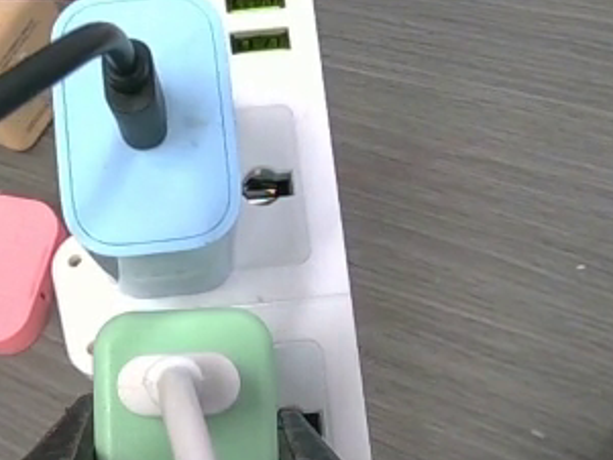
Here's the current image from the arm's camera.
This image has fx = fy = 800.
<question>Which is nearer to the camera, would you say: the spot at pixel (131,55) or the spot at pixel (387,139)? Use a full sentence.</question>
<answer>Of the spot at pixel (131,55) and the spot at pixel (387,139), the one in front from the camera's view is the spot at pixel (131,55).</answer>
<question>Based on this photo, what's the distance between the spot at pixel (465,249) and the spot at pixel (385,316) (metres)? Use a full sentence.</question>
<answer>The Euclidean distance from the spot at pixel (465,249) to the spot at pixel (385,316) measures 0.04 m.</answer>
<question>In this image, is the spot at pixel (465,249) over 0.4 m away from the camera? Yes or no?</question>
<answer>No</answer>
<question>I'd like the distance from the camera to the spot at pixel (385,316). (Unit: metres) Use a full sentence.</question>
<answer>The distance from the camera to the spot at pixel (385,316) comes out to 0.30 m.</answer>
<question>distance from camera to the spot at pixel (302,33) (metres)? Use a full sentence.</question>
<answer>The z-distance from the camera to the spot at pixel (302,33) is 0.18 m.</answer>
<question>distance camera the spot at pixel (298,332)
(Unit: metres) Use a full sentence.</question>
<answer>In camera coordinates, the spot at pixel (298,332) has a depth of 0.16 m.</answer>
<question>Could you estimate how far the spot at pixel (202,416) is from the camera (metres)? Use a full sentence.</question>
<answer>In this image, the depth of the spot at pixel (202,416) is roughly 0.10 m.</answer>
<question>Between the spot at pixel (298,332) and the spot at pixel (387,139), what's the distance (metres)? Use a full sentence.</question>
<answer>Measured in 3D, the distance from the spot at pixel (298,332) to the spot at pixel (387,139) is 0.19 m.</answer>
